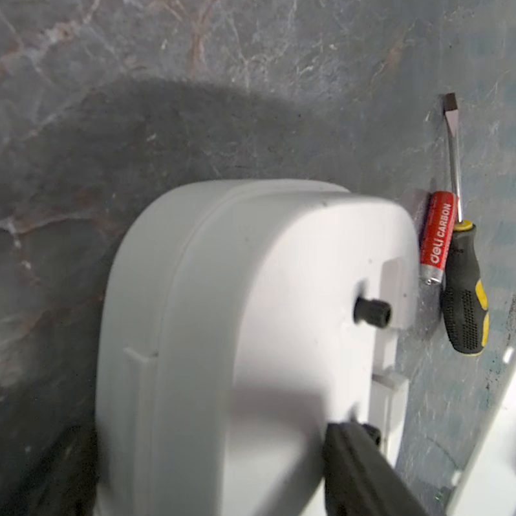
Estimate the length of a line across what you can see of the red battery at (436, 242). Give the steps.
Real span ~ 4.9 cm
Endpoints: (428, 282), (447, 191)
Span in the image = sqrt((447 - 428)**2 + (282 - 191)**2) = 93 px
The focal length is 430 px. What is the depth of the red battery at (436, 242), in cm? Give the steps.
Depth = focal length * real span / span in the image = 430 * 4.9 / 93 = 22.7 cm
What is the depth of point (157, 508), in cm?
8.2
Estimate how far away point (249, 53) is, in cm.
12.4
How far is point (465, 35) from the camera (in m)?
0.263
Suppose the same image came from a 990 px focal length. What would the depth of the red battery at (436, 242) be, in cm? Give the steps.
Depth = focal length * real span / span in the image = 990 * 4.9 / 93 = 52.2 cm
